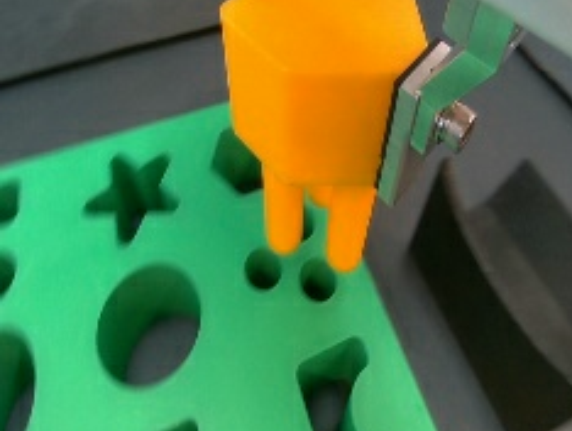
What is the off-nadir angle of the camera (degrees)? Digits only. 36
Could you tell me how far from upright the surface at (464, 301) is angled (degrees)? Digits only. 1
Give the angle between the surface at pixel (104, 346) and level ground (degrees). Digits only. 86
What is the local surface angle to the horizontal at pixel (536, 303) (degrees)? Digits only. 0
